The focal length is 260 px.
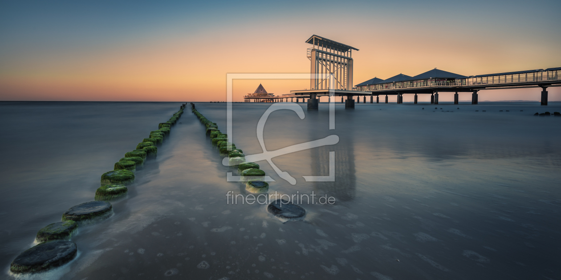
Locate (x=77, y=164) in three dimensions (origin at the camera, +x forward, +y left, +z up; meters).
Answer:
(6.97, 5.51, -0.65)

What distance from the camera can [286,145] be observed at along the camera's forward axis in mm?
10102

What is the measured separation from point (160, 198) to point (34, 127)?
19817mm

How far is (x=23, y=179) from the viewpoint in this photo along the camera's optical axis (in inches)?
218

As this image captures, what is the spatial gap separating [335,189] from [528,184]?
11.9 feet

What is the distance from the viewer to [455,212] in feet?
12.0

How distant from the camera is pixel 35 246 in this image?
8.32ft

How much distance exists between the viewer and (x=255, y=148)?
9.62m

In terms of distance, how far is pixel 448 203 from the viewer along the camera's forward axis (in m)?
3.98

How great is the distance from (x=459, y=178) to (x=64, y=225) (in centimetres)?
666

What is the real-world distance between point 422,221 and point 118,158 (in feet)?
27.0

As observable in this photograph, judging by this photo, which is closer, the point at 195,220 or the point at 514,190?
the point at 195,220

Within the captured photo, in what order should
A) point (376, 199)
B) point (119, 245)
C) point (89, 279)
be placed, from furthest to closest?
point (376, 199), point (119, 245), point (89, 279)

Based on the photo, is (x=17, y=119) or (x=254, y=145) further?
(x=17, y=119)

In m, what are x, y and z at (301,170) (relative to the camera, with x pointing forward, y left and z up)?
(6.26, -0.50, -0.74)

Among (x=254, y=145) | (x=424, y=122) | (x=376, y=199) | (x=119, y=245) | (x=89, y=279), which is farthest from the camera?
(x=424, y=122)

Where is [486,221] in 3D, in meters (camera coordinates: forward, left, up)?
(3.34, -2.67, -1.06)

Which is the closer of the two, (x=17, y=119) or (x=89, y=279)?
(x=89, y=279)

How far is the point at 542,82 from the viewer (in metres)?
37.4

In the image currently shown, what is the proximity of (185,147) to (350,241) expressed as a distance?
321 inches

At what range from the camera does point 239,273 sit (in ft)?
7.73

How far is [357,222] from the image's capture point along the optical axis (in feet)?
11.1

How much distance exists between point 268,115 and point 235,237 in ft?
102
